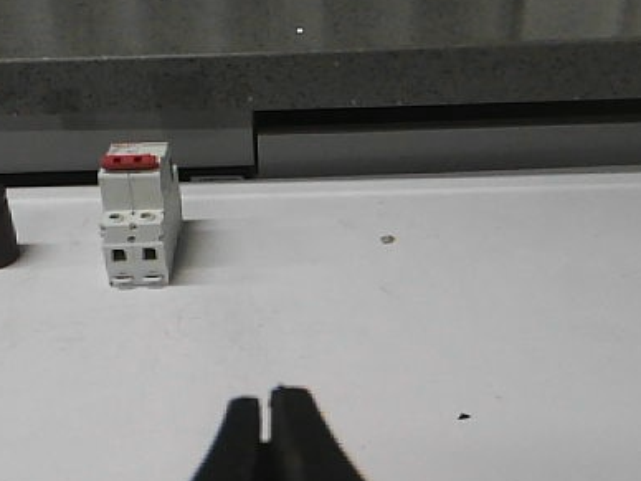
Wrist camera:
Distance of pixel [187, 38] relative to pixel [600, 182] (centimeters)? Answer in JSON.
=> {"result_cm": 29.7}
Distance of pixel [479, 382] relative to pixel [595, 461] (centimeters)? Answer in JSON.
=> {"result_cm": 6.2}
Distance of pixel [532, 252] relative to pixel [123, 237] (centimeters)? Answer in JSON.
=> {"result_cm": 24.0}
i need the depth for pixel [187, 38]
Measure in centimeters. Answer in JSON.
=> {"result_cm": 54.9}
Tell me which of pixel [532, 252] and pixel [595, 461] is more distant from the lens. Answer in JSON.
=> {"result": "pixel [532, 252]"}
